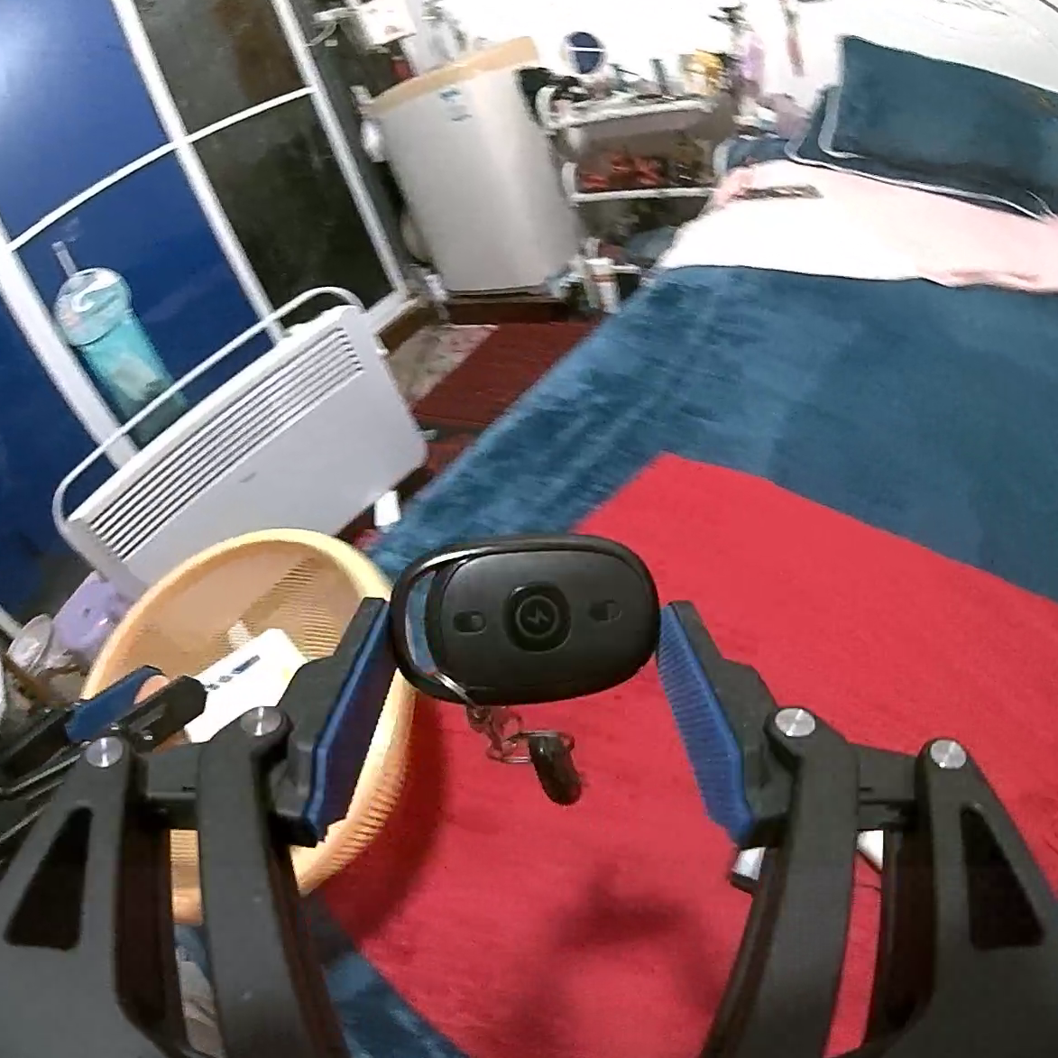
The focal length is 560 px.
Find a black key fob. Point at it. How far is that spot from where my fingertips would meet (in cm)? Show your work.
Where the fingertips would meet: at (521, 636), depth ≈ 12.9 cm
Black key fob: at (529, 617), depth ≈ 11.1 cm
Forward = object depth - fingertip depth = 11.1 - 12.9 = -1.8 cm
Right of the fingertips ≈ 0.1 cm
Down from the fingertips ≈ -0.9 cm
Straight-line distance = √(forward² + right² + down²) = √((-1.8)² + 0.1² + (-0.9)²) = 2.0 cm
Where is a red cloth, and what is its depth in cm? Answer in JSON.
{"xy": [565, 943], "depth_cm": 21.6}
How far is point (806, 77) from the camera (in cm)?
103.0
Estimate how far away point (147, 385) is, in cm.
127.7
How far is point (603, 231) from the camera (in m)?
1.731
